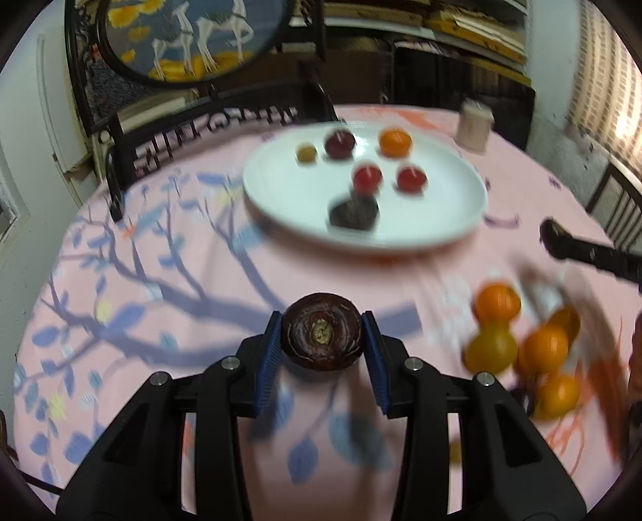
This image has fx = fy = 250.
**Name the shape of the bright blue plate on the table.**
The plate is round, but it is white or very pale rather than bright blue.

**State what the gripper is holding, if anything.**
A round, dark reddish-brown fruit

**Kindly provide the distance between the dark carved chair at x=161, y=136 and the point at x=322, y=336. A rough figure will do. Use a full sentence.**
The point at x=322, y=336 lies at a distance from the dark carved chair at x=161, y=136 of about 37 cm.

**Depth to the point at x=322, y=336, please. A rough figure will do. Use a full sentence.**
The z-distance from the camera to the point at x=322, y=336 is 11 cm.

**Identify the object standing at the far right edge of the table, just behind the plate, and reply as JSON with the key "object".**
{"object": "small shaker"}

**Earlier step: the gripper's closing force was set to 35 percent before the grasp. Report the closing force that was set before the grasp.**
The closing force was set to 35 percent.

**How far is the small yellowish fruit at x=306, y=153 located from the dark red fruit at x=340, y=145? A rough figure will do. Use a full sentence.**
Taking depth into account, the small yellowish fruit at x=306, y=153 and the dark red fruit at x=340, y=145 are 4 cm apart.

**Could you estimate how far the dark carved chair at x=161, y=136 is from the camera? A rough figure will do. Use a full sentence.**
The dark carved chair at x=161, y=136 lies at roughly 28 cm from the camera.

